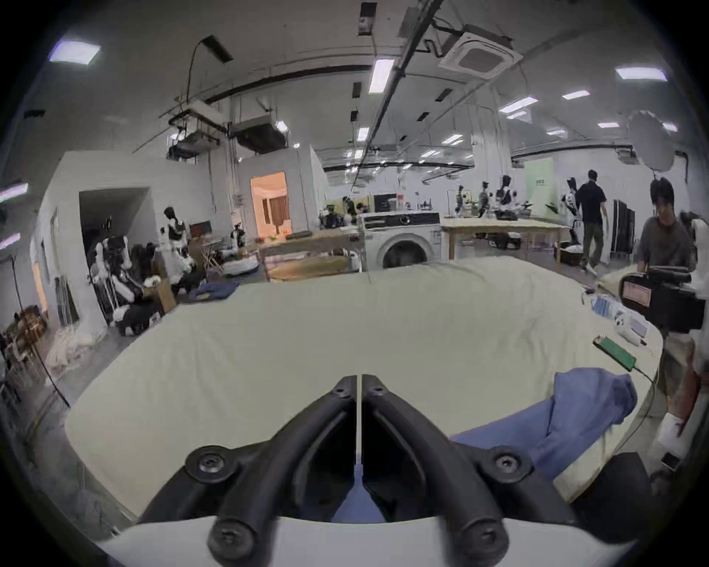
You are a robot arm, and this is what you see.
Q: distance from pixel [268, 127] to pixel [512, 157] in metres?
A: 7.2
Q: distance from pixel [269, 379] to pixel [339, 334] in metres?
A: 0.2
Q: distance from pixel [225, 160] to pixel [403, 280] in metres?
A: 6.3
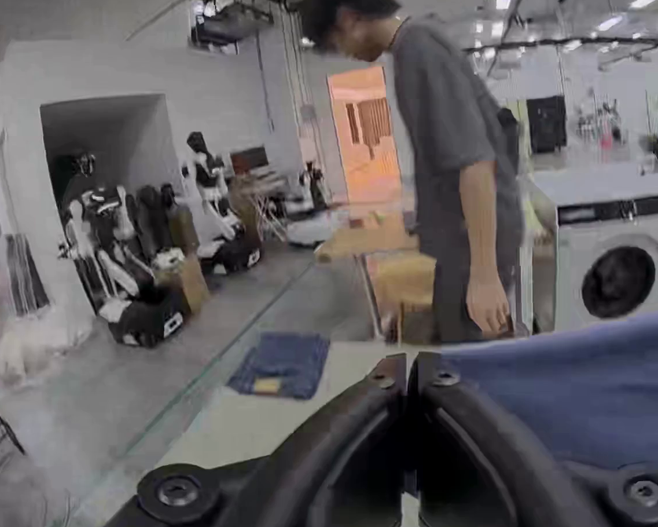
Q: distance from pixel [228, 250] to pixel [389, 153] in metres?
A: 3.9
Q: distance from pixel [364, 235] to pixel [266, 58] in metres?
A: 5.3
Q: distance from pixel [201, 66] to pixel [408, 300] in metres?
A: 5.1
